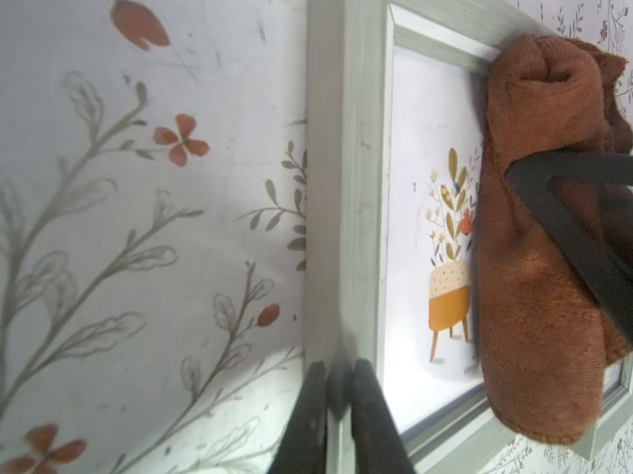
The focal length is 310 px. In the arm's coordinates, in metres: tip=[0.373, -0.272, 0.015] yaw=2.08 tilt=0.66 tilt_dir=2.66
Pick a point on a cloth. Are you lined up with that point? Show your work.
Cloth: pixel (542, 301)
Spot straight below the gripper: (326, 354)
Offset right in the picture ≈ 0.088 m
Offset up in the picture ≈ 0.006 m
Picture right, in the arm's axes = (cos(yaw), sin(yaw)) = (cos(2.08), sin(2.08)) = (-0.487, 0.873)
Picture up, in the arm's axes = (-sin(yaw), cos(yaw)) = (-0.873, -0.487)
Move = offset right × picture right + offset up × picture up = 0.088 × (-0.487, 0.873) + 0.006 × (-0.873, -0.487) = (-0.048, 0.074) m
New position = tip + move = (0.373, -0.272) + (-0.048, 0.074) = (0.325, -0.198) m
Length of the move = √((-0.048)² + 0.074²) = 0.088 m
Lined up (within 0.02 m)? 0.088 ≥ 0.02, so no
